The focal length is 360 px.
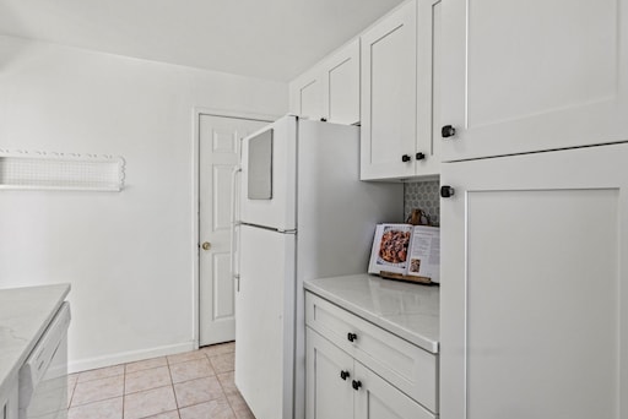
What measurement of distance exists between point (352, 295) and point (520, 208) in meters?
0.83

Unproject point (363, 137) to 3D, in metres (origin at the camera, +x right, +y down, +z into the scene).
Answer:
(0.25, -0.37, 1.88)

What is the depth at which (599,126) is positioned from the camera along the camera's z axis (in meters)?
0.69

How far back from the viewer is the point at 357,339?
139 cm

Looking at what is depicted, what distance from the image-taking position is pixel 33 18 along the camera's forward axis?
2.03 metres

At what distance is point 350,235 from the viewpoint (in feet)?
6.11

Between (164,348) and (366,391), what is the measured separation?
80.0 inches

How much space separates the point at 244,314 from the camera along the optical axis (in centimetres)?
213

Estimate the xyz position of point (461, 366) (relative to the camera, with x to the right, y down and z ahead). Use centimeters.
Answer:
(38, 41, 97)

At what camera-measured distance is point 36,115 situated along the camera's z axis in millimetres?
2322

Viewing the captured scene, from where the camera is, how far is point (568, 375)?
0.76 m

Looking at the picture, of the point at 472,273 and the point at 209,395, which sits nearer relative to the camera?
the point at 472,273

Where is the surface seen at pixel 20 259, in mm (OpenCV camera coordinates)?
(-1969, 332, 2309)

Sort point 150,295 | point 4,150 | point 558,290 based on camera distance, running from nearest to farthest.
point 558,290
point 4,150
point 150,295

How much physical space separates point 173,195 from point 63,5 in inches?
54.7

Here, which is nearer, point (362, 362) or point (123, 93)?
point (362, 362)

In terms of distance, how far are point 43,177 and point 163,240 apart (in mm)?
917

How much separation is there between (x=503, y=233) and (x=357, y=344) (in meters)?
0.75

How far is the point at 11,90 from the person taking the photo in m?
2.25

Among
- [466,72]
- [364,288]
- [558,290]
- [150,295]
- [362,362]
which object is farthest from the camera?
[150,295]

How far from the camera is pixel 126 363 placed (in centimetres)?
266

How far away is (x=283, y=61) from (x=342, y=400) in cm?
229

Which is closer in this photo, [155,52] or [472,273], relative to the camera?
[472,273]
